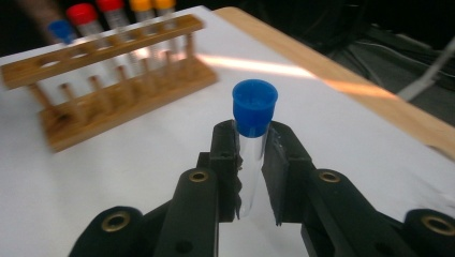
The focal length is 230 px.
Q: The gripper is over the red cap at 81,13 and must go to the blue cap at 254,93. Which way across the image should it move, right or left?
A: right
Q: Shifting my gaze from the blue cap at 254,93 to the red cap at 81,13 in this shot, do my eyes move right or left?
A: left
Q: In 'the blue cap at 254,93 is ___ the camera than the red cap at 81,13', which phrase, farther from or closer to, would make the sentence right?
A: closer to
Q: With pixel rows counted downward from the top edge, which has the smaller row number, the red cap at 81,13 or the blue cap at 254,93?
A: the red cap
